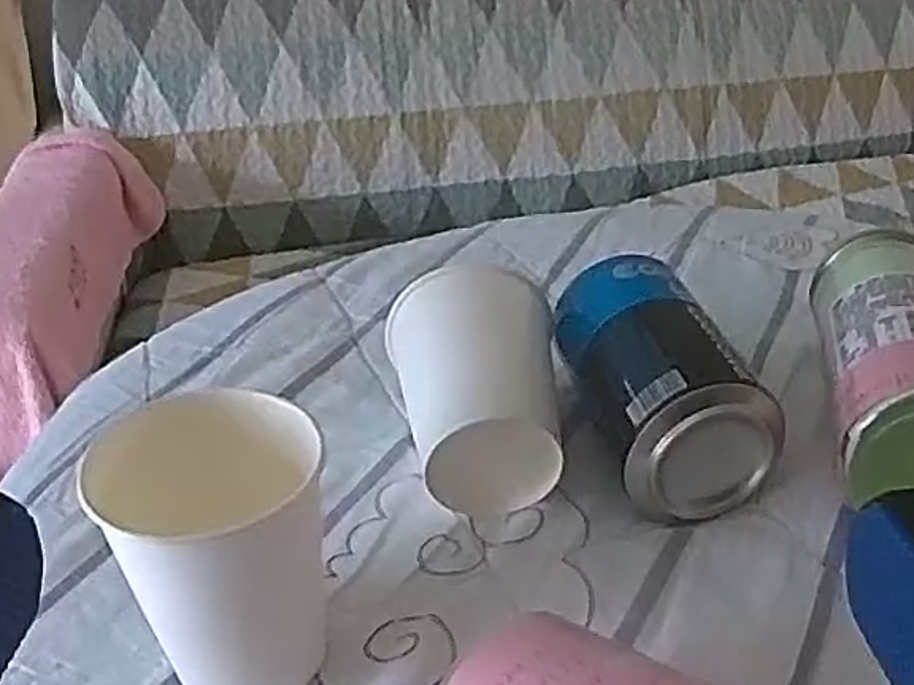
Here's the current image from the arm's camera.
Operator: For someone facing the lens head-on, which arm, left or right, would have to reach across their body to touch the white paper cup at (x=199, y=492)?
Robot: Left
Operator: To hold on to the white paper cup for as long as possible while panning, which way should the camera go, left or right?
Robot: Left
